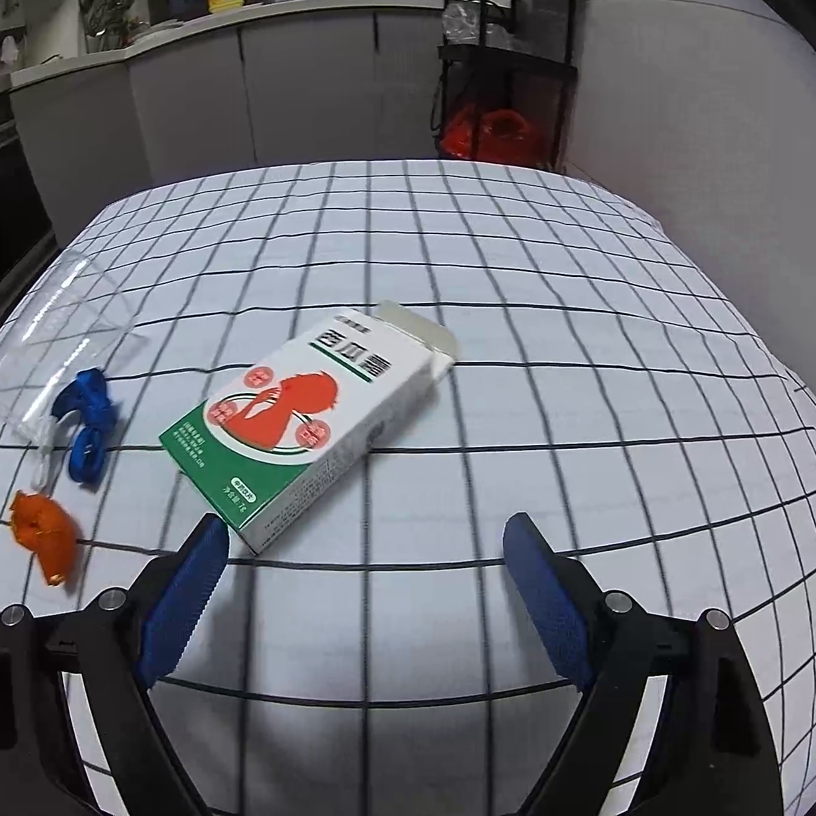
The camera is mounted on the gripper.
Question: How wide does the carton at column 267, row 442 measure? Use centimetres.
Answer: Approximately 5.2 cm.

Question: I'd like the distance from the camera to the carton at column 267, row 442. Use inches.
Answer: I'd say 4.9 in.

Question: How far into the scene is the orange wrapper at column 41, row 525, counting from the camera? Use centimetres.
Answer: Depth: 11.2 cm.

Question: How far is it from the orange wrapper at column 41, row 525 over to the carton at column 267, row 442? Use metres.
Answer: It comes to 0.104 m.

